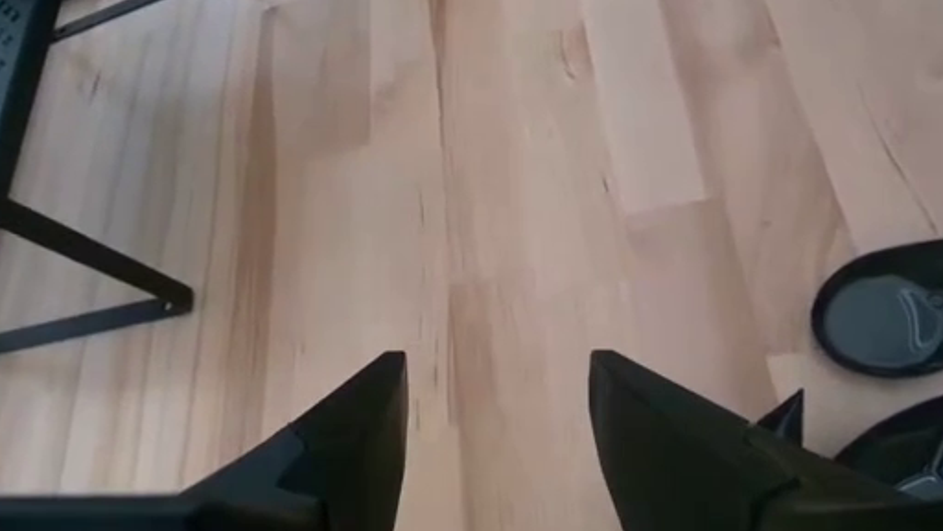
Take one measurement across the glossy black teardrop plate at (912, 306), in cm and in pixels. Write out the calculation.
Actual span ≈ 4.8 cm
Edge pixels: (916, 245), (937, 368)
Span in pixels = sqrt((937 - 916)^2 + (368 - 245)^2) = 125 px
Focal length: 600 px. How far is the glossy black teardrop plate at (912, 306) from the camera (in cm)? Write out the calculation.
Depth = focal length * actual span / span in pixels = 600 * 4.8 / 125 = 23.0 cm
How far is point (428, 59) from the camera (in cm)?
37.9
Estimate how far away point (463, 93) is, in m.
0.36
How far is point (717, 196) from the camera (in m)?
0.28
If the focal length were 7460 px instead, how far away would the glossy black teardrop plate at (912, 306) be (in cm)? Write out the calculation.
Depth = focal length * actual span / span in pixels = 7460 * 4.8 / 125 = 286.5 cm
